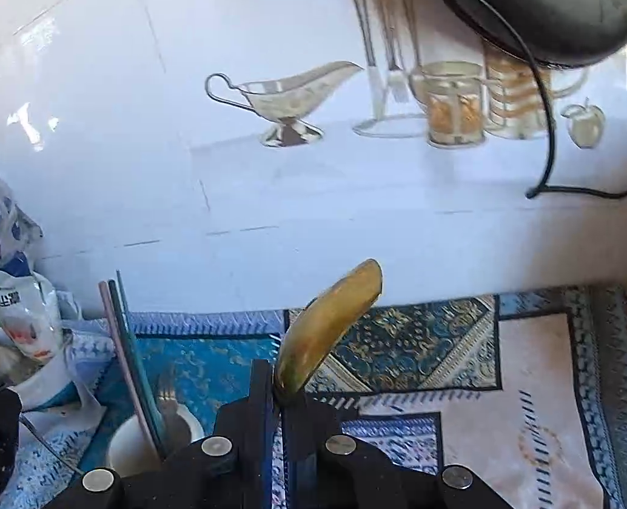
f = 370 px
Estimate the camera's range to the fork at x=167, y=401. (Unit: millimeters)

285 millimetres

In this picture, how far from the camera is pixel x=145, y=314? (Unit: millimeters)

458 millimetres

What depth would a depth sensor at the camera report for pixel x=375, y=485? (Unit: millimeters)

64 millimetres

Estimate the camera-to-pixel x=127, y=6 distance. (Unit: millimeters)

253 millimetres

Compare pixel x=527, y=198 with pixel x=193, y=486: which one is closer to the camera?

Pixel x=193, y=486

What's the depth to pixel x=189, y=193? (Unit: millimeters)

357 millimetres

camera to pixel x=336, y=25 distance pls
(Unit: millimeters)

260 millimetres

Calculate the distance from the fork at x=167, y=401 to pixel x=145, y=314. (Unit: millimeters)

206 millimetres

